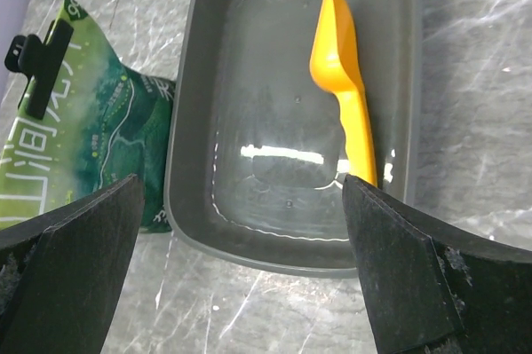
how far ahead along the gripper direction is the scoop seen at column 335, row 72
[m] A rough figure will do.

That'd be 0.18 m.

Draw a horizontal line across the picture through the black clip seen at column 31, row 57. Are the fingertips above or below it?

The fingertips appear below the black clip seen at column 31, row 57 in the picture.

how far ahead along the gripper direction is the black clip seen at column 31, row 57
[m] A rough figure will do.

That'd be 0.17 m.

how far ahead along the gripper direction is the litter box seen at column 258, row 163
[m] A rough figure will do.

That'd be 0.16 m.

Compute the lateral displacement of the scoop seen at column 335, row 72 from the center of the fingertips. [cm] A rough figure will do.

Around 8 cm to the right.

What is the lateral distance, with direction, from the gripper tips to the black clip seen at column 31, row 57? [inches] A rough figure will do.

It's 8 in to the left.

